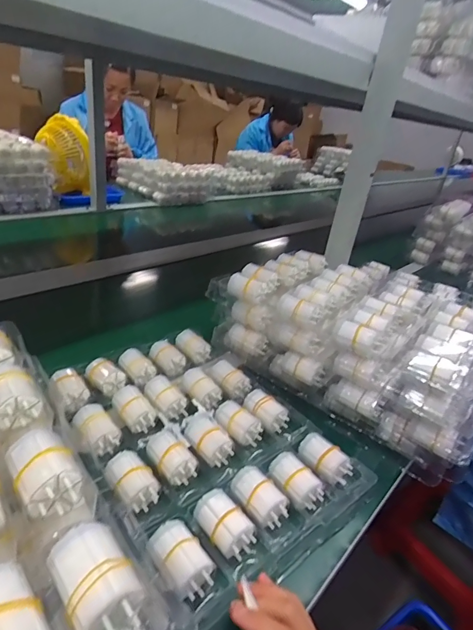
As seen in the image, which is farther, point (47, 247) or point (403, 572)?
point (47, 247)

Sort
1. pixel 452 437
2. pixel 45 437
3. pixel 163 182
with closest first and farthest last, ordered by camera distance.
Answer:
1. pixel 45 437
2. pixel 452 437
3. pixel 163 182

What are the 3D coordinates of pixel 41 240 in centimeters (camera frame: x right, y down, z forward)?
(-67.0, -25.8, 137.1)

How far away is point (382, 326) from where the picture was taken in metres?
0.580

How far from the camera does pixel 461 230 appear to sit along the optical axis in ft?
4.330

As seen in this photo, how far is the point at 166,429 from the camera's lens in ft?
1.675

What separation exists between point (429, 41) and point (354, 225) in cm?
75.3

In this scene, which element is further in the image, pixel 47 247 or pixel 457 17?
pixel 47 247

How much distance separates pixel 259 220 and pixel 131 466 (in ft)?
6.680

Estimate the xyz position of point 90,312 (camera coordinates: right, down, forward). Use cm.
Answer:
(-64.1, -1.0, 175.1)

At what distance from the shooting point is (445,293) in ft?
3.555

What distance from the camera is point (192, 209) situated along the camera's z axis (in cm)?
182.0

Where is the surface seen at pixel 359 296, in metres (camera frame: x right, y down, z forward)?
(0.233, -0.036, 0.755)

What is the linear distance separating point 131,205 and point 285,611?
5.041ft

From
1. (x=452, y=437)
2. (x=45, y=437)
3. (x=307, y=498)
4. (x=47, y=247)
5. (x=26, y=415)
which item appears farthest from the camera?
(x=47, y=247)

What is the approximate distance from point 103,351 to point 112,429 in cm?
138.9

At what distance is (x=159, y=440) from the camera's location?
0.478m

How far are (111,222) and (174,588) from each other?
208.6 centimetres

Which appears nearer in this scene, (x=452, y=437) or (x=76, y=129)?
(x=452, y=437)

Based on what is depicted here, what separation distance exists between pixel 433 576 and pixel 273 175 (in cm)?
202.7

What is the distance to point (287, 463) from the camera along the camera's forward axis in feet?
1.566

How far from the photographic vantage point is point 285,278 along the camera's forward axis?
0.713 meters

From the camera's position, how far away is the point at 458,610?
110.8 centimetres
